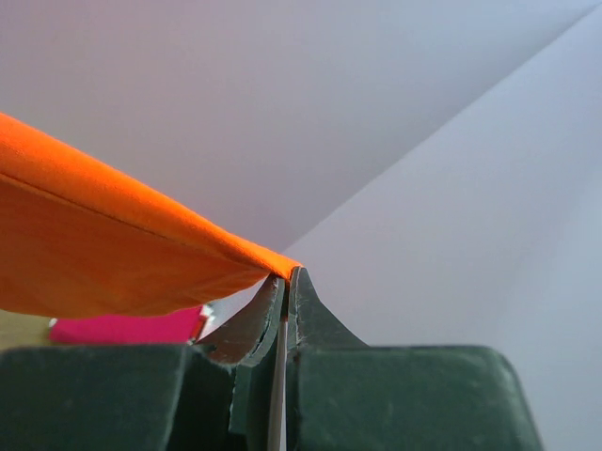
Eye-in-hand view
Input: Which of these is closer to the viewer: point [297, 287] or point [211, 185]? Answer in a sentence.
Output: Point [297, 287] is closer.
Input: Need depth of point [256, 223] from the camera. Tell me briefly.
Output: Roughly 79.5 centimeters from the viewpoint.
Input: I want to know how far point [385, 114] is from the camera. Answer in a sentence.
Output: Point [385, 114] sits about 67.6 centimeters away.
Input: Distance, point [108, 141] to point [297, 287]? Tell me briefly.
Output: About 65.4 centimeters, straight-line.
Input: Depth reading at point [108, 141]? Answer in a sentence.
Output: I'd say 65.0 centimeters.
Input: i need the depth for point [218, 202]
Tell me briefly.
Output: 75.3 centimeters, roughly.
